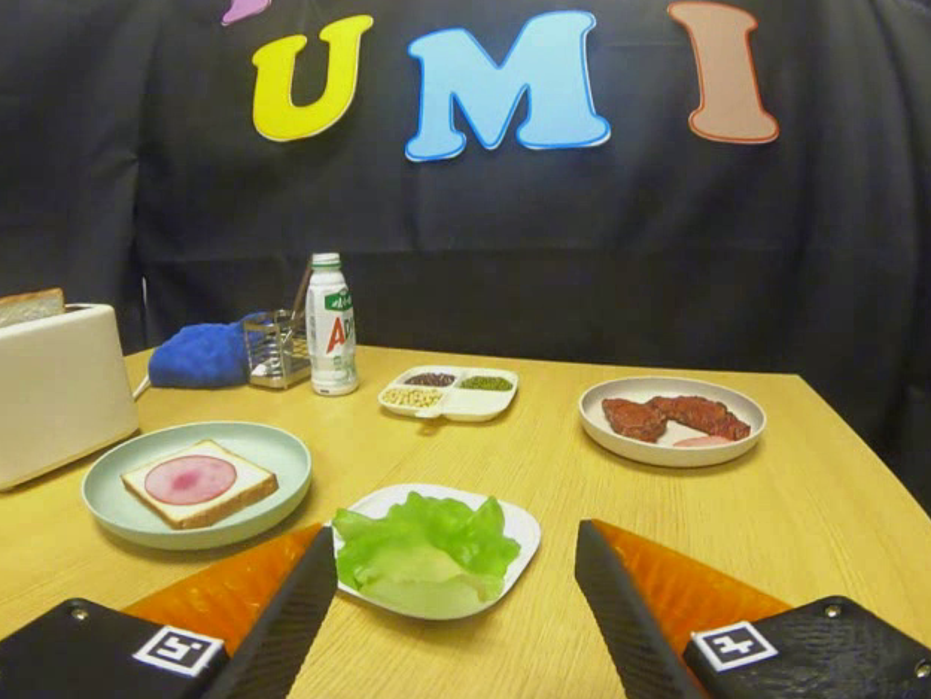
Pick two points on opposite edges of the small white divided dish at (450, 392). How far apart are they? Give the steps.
Real size ~ 16.5 cm
Edges: (382, 391), (516, 396)
Size in the image = sqrt((516 - 382)**2 + (396 - 391)**2) = 134 px
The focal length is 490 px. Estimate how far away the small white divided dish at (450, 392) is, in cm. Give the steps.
Depth = focal length * real size / size in the image = 490 * 16.5 / 134 = 60.3 cm
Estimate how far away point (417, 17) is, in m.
0.734
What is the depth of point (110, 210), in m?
1.003
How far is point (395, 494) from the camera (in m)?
0.374
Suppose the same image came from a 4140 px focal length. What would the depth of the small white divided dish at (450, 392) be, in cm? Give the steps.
Depth = focal length * real size / size in the image = 4140 * 16.5 / 134 = 509.8 cm
